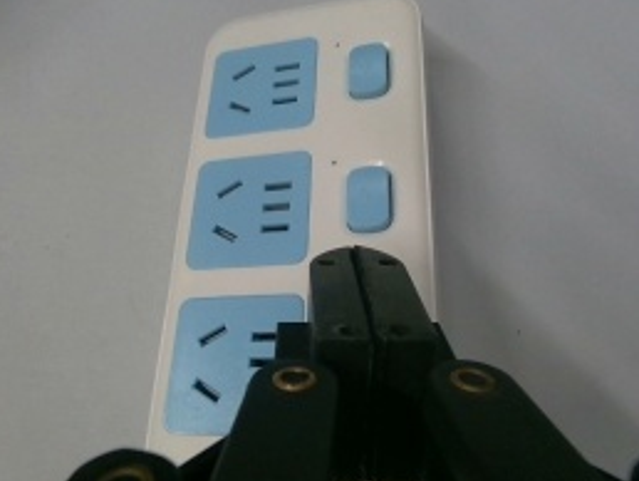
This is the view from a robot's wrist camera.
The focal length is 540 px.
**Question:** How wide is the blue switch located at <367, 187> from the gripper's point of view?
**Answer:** 11 millimetres

